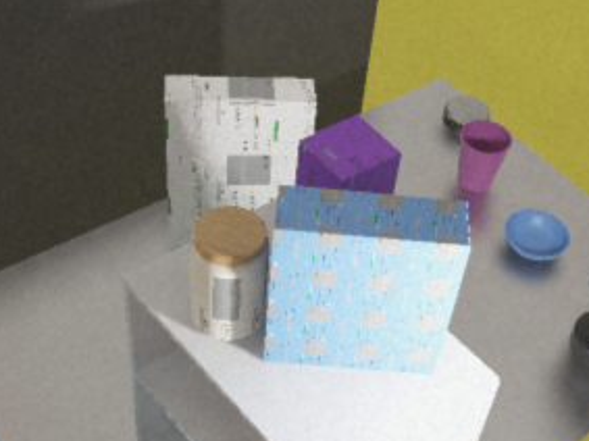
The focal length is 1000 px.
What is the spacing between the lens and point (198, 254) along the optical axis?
0.968 m

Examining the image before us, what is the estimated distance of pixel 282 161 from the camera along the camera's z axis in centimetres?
147.4

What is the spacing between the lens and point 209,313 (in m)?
1.008

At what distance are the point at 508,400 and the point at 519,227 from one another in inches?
13.70

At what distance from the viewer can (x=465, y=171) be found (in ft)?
5.573

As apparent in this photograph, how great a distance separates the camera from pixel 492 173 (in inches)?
66.50

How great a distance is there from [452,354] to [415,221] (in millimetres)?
211

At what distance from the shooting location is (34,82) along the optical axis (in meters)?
1.636

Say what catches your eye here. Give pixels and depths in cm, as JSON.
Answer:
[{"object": "jar", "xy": [229, 271], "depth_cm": 95.8}, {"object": "bowl", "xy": [538, 234], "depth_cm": 165.7}, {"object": "box", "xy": [232, 142], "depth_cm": 144.1}]

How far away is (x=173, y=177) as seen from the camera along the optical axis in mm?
1484

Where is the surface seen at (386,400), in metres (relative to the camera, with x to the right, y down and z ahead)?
(0.093, 0.182, 1.000)

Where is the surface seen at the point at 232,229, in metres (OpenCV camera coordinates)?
(-0.060, 0.009, 0.972)

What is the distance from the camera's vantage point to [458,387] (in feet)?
3.333
